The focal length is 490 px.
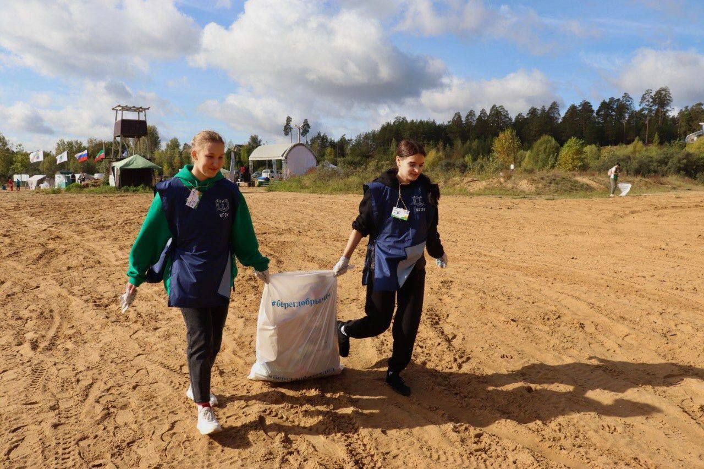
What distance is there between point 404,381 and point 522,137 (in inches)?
2795

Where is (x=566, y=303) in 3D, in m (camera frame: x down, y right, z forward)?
(0.73, 2.25, 5.16)

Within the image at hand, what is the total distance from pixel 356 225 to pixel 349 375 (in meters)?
1.16

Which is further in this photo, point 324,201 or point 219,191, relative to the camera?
point 324,201

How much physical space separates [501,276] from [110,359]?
4561 millimetres

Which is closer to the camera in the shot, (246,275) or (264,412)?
(264,412)

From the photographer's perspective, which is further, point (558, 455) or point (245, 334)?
point (245, 334)

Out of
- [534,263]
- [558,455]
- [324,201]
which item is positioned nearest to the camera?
[558,455]

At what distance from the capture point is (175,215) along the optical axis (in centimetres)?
271

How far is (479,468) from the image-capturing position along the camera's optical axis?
8.50 ft

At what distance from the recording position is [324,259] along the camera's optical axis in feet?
24.1

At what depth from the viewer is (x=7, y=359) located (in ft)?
12.5

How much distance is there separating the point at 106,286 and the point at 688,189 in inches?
990

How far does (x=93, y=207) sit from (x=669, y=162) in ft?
114

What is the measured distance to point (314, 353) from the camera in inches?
132

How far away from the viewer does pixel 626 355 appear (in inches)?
157

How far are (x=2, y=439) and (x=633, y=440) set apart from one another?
11.8 ft

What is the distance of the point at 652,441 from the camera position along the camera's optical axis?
2834 millimetres

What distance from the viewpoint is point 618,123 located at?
7150 centimetres

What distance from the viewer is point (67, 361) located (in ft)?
12.5

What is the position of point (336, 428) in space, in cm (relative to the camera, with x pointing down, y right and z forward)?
(116, -9, 293)

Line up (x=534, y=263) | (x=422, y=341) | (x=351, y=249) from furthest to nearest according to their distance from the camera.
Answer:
(x=534, y=263) → (x=422, y=341) → (x=351, y=249)

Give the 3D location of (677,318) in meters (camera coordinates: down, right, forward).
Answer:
(0.80, 3.11, 4.70)
